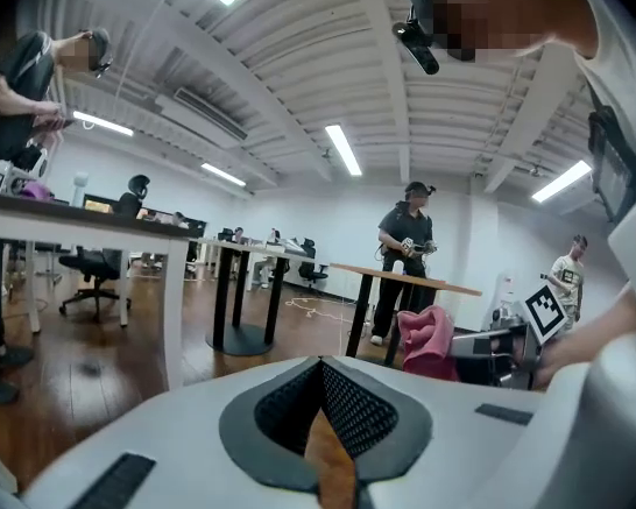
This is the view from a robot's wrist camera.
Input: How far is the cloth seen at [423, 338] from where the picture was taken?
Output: 0.19 m
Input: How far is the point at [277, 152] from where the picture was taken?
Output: 3.74 m
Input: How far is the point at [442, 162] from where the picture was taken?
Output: 2.77 m
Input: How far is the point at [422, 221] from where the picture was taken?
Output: 1.58 m
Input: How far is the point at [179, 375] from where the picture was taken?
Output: 0.39 m
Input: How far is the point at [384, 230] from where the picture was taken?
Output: 1.68 m
